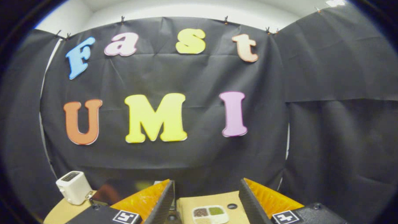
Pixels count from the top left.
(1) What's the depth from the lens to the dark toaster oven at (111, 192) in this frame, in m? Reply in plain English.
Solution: The estimated depth of the dark toaster oven at (111, 192) from the camera is 0.634 meters.
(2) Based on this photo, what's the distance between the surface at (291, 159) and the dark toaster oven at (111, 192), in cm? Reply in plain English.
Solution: In the real scene, the surface at (291, 159) and the dark toaster oven at (111, 192) are separated by 126.4 centimeters, point to point.
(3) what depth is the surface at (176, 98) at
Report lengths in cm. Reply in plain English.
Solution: In this image, the depth of the surface at (176, 98) is roughly 81.9 centimeters.
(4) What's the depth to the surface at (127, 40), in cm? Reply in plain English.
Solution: The z-distance from the camera to the surface at (127, 40) is 74.8 centimeters.
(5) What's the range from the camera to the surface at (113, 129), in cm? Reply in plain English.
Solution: From the viewpoint of this photo, the surface at (113, 129) is 71.8 centimeters away.
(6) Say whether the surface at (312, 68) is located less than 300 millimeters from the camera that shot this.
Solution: No.
